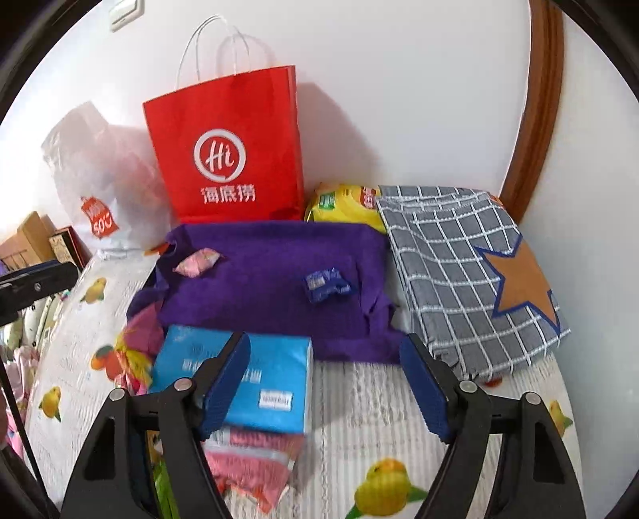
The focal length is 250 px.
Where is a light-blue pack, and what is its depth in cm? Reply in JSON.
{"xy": [271, 399], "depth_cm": 17.5}
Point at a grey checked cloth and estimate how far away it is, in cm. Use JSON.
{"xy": [435, 228], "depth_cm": 37.1}
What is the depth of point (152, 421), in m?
0.056
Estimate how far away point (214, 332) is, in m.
0.216
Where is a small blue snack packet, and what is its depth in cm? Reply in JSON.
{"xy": [322, 283], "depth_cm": 31.3}
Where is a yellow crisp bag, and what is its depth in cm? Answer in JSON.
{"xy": [336, 202], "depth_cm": 40.0}
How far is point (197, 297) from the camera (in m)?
0.316
